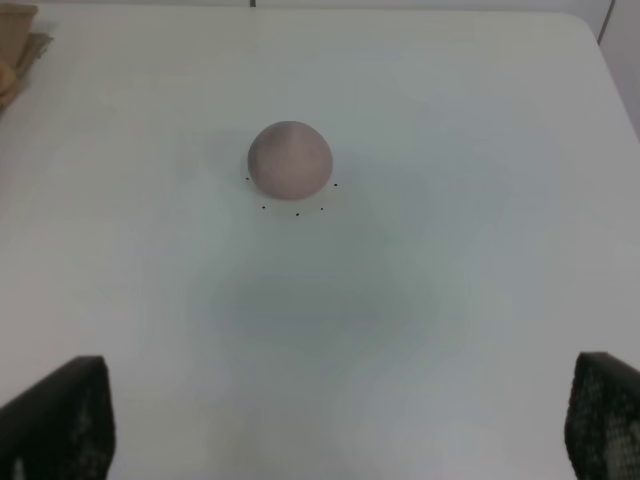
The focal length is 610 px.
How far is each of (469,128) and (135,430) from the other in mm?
395

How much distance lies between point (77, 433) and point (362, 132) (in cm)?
48.7

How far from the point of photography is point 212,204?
19.88 inches

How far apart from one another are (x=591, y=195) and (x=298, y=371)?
30.3 centimetres

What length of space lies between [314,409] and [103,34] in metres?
0.478

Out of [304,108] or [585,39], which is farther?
[585,39]

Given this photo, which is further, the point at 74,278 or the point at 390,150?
the point at 390,150

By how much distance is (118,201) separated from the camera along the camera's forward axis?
502 mm

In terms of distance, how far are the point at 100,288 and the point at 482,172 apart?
333mm

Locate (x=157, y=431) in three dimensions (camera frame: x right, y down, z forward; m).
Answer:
(-0.102, 0.118, 0.380)

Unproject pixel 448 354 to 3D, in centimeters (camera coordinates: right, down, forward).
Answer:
(8.7, 7.9, 42.3)

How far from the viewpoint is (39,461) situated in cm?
9.9

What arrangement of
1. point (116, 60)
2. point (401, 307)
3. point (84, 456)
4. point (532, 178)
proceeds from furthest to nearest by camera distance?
1. point (116, 60)
2. point (532, 178)
3. point (401, 307)
4. point (84, 456)

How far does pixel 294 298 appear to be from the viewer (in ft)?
1.468

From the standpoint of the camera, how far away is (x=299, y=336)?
427mm

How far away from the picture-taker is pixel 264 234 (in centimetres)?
48.6

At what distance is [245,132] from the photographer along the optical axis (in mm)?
565

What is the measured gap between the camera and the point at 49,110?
572mm

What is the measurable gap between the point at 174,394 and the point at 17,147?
28.7cm

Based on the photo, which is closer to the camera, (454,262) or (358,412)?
(358,412)

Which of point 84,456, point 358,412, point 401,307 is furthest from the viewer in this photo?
point 401,307

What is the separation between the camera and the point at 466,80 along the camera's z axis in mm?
631

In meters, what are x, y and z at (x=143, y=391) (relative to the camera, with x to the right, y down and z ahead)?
(-0.116, 0.097, 0.397)
